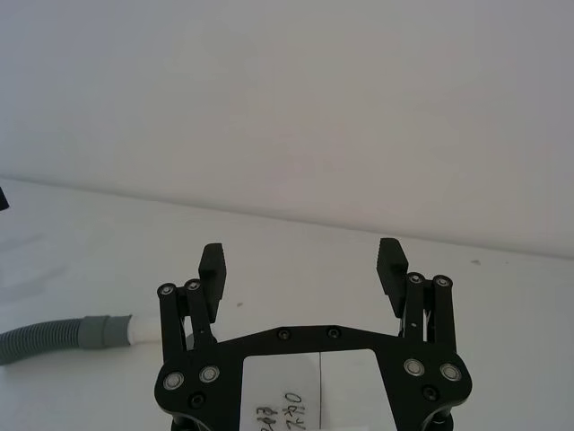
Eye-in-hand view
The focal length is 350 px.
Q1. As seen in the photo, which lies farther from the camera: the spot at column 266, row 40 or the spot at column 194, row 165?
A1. spot at column 194, row 165

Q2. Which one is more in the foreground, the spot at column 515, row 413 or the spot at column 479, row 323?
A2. spot at column 515, row 413

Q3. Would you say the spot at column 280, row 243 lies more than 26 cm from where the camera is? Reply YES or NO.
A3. YES

